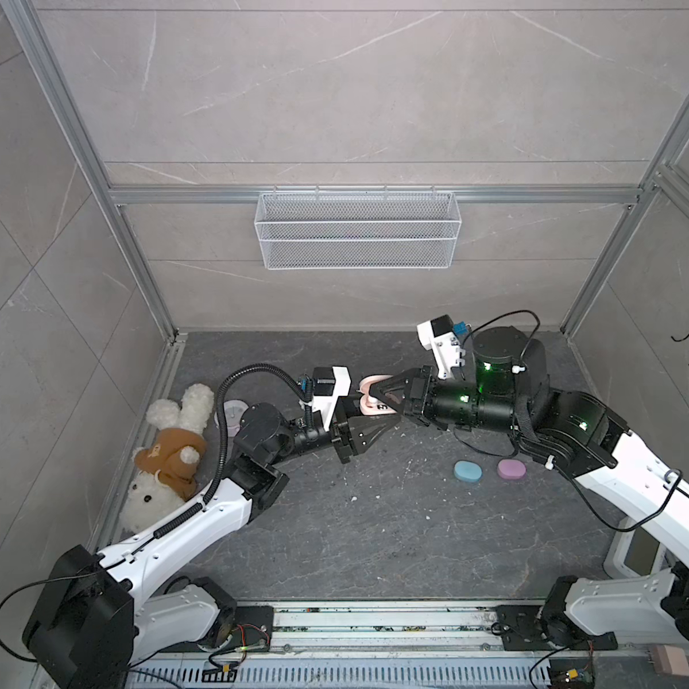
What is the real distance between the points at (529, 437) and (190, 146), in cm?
85.8
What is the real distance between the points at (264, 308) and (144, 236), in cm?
34.8
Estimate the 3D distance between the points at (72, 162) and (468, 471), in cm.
105.4
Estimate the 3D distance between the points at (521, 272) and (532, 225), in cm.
12.9
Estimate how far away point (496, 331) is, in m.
0.460
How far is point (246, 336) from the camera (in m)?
1.225
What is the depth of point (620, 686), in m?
0.701
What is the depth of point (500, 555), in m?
0.838
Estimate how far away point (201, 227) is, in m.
1.010
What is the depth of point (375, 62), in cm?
75.0
